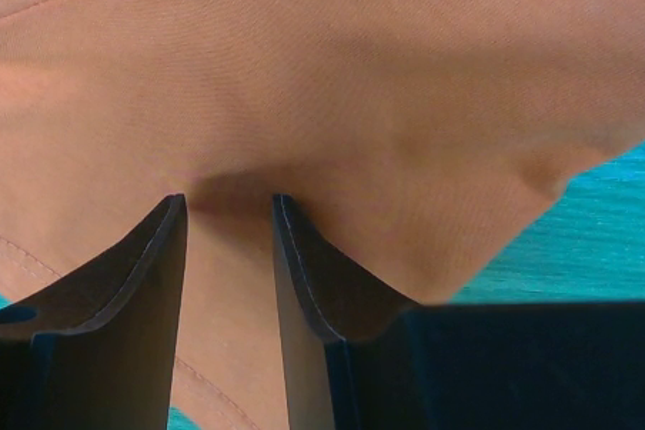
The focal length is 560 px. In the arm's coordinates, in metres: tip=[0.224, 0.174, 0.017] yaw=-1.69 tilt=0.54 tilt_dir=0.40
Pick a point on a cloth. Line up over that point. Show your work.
Cloth: at (394, 7)
Going straight down, the gripper lands at: (234, 199)
Offset right in the image ≈ 0.039 m
Offset up in the image ≈ 0.054 m
Image right, in the arm's axes = (cos(yaw), sin(yaw)) = (cos(-1.69), sin(-1.69)) = (-0.119, -0.993)
Image up, in the arm's axes = (-sin(yaw), cos(yaw)) = (0.993, -0.119)
Move = offset right · image right + offset up · image up = 0.039 · (-0.119, -0.993) + 0.054 · (0.993, -0.119) = (0.049, -0.045) m
New position = tip + move = (0.224, 0.174) + (0.049, -0.045) = (0.273, 0.129) m
Distance to move = √(0.049² + (-0.045)²) = 0.067 m
Lined up before the move (within 0.02 m)? 0.067 ≥ 0.02, so no
